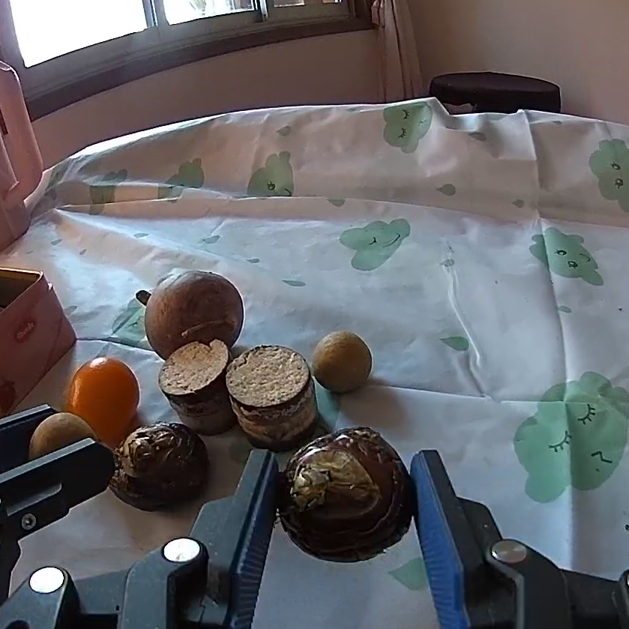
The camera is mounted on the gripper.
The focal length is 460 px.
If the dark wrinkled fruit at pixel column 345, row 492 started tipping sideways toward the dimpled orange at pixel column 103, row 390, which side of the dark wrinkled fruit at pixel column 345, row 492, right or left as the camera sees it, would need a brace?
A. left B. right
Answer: A
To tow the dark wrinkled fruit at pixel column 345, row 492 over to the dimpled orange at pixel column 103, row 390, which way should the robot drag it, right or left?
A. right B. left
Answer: B
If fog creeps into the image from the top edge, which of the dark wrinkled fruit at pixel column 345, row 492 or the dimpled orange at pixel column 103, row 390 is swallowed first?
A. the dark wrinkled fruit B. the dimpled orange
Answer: B
